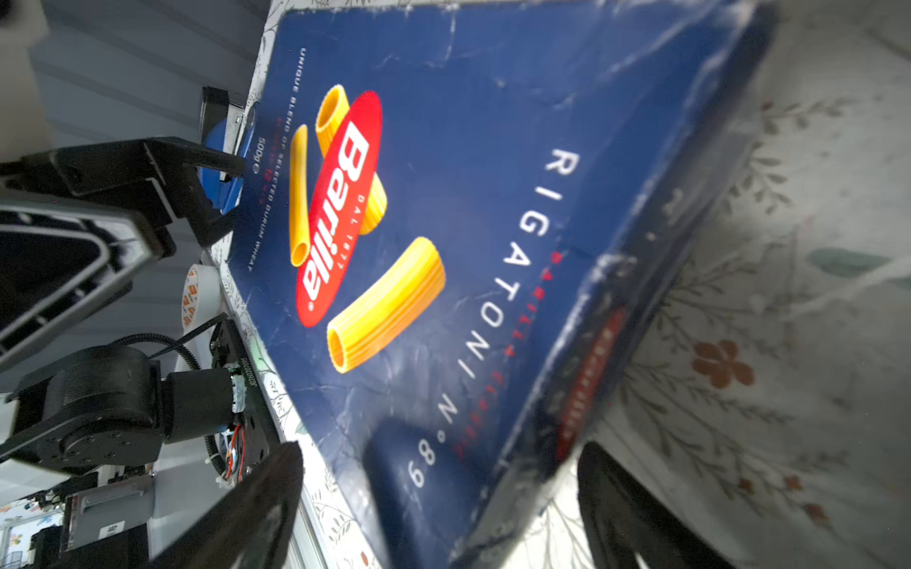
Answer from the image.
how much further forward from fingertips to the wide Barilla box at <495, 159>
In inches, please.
0.7 inches.
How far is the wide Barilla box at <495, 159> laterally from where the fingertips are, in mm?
Right 14 millimeters.
